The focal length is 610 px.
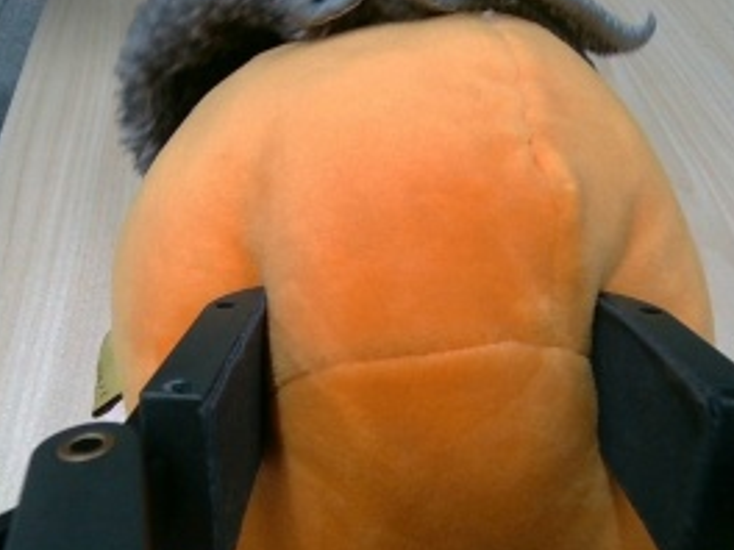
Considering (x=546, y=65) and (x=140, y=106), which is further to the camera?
(x=140, y=106)

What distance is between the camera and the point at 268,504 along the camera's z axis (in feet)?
0.271

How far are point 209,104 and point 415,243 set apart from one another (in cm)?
4.8

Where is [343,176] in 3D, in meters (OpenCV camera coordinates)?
(-0.003, -0.014, 0.085)

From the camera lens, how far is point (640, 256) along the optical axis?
0.094 m

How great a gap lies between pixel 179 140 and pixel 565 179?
0.206 feet

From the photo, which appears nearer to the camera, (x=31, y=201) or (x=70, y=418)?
(x=70, y=418)

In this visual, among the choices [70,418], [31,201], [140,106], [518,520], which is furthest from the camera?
[31,201]

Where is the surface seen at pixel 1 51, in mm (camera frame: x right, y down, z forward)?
(-823, -504, 1366)

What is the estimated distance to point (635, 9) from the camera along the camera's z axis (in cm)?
32.2

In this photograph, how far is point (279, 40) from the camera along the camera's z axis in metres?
0.122

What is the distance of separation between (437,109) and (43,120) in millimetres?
199

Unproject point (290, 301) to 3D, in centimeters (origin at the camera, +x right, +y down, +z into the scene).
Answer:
(-1.0, 0.4, 8.2)

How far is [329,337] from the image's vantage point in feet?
0.259

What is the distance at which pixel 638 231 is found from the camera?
9.4cm

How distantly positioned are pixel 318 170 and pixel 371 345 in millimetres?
26

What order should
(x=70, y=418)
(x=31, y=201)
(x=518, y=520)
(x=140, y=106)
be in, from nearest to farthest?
(x=518, y=520)
(x=140, y=106)
(x=70, y=418)
(x=31, y=201)

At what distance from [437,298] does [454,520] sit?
1.13 inches

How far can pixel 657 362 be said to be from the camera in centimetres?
7.1

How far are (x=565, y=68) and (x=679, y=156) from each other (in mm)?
179

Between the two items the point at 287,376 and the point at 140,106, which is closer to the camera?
the point at 287,376

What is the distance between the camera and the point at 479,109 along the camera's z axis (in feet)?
0.288

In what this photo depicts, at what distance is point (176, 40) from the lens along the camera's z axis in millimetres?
126
